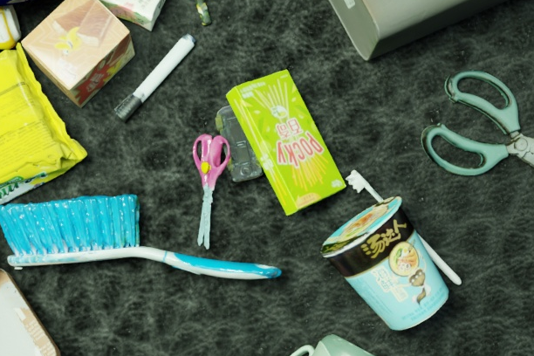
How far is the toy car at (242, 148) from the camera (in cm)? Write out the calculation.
Edge pixels: (218, 110), (250, 179)
Actual size across the view ≈ 8.9 cm
Apparent size = √((250 - 218)² + (179 - 110)²) = 76 px
Focal length ≈ 800 px
Distance = focal length × actual size / apparent size = 800 × 8.9 / 76 = 93.7 cm
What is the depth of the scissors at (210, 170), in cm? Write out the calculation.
Edge pixels: (208, 134), (208, 249)
Actual size across the view ≈ 13.2 cm
Apparent size = 249 - 134 = 115 px
Distance = focal length × actual size / apparent size = 800 × 13.2 / 115 = 91.8 cm
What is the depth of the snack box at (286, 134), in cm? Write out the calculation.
Edge pixels: (254, 79), (317, 202)
Actual size across the view ≈ 15.8 cm
Apparent size = √((317 - 254)² + (202 - 79)²) = 138 px
Distance = focal length × actual size / apparent size = 800 × 15.8 / 138 = 91.6 cm
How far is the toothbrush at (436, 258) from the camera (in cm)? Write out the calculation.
Edge pixels: (349, 174), (459, 285)
Actual size across the view ≈ 18.2 cm
Apparent size = √((459 - 349)² + (285 - 174)²) = 156 px
Distance = focal length × actual size / apparent size = 800 × 18.2 / 156 = 93.3 cm
